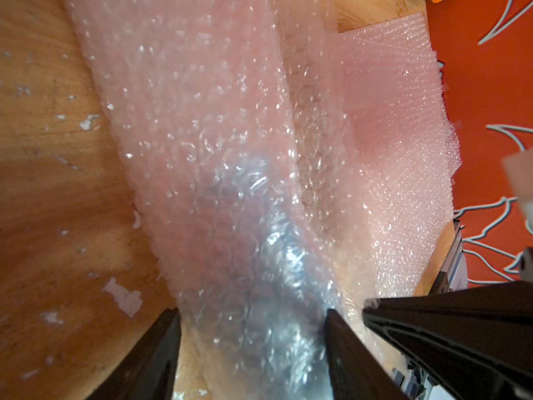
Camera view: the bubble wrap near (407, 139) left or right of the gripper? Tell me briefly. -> From what I can see, right.
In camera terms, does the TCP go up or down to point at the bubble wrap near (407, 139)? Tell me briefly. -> Up, in the image.
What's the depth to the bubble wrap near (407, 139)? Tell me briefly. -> 0.306 m.
